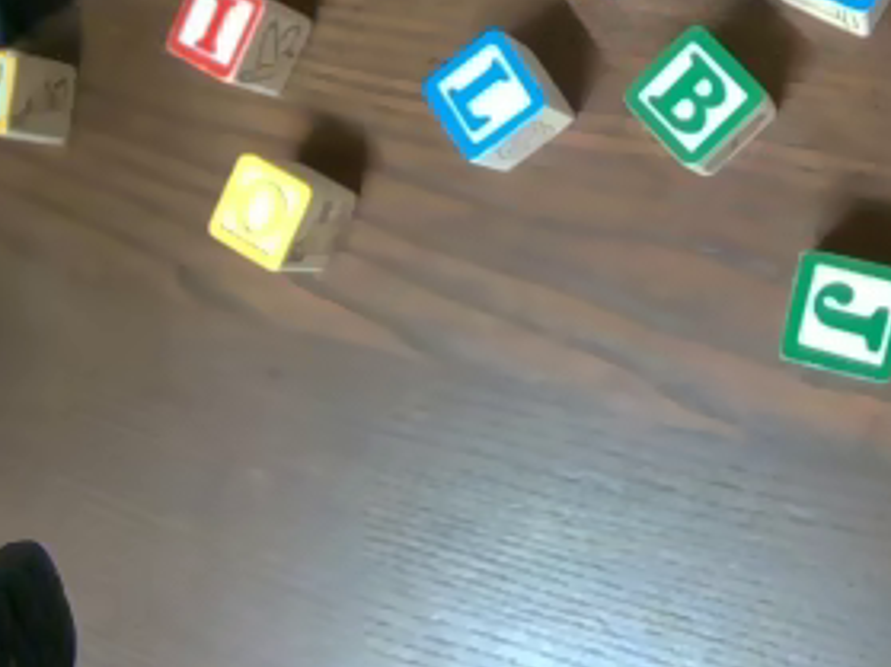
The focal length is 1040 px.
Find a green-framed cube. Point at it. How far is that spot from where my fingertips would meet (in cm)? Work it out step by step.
Where the fingertips would meet: pixel (555, 598), depth ≈ 9.5 cm
Green-framed cube: pixel (847, 301), depth ≈ 27.5 cm
Forward = object depth - fingertip depth = 27.5 - 9.5 = 18.0 cm
Right of the fingertips ≈ 7.7 cm
Down from the fingertips ≈ -1.3 cm
Total distance = √(forward² + right² + down²) = √(18.0² + 7.7² + (-1.3)²) = 19.6 cm
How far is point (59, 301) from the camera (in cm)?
39.2
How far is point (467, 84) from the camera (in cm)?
31.2
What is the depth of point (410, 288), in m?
0.35
